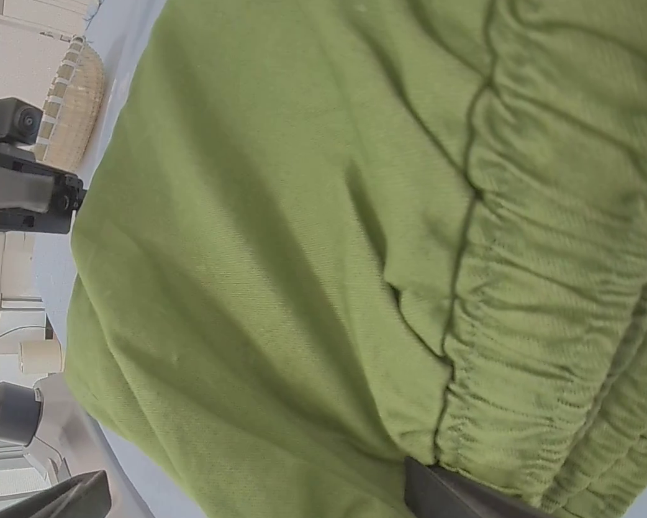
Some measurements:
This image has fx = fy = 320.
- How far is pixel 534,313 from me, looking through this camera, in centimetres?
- 7.7cm
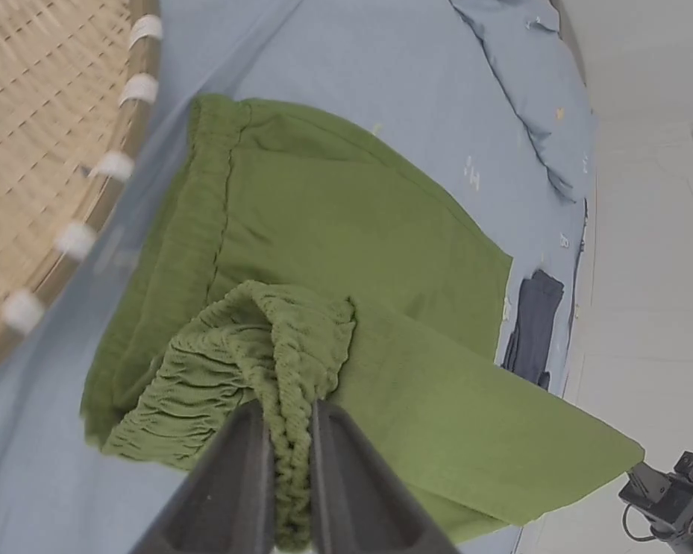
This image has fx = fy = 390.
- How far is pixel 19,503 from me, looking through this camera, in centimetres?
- 14.2cm
